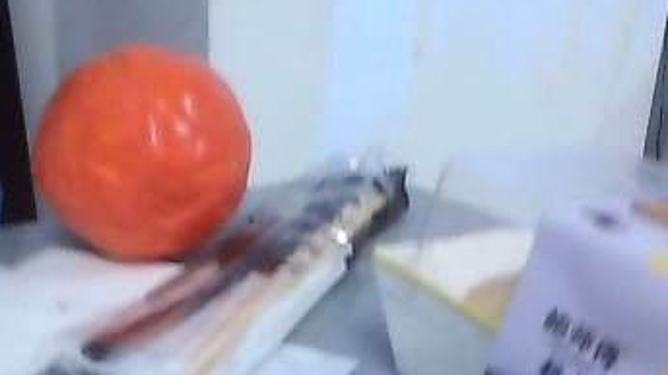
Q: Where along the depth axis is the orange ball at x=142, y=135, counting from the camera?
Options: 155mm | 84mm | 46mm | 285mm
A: 285mm
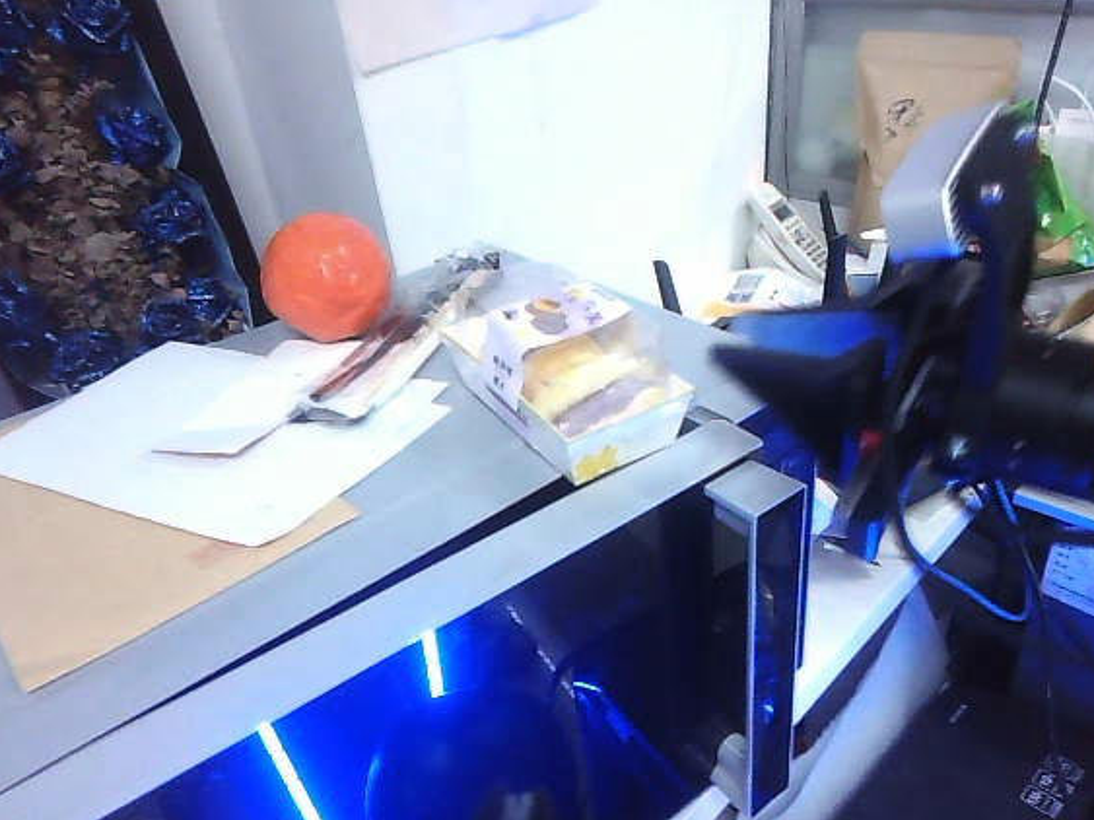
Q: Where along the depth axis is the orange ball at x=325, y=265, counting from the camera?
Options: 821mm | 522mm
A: 522mm
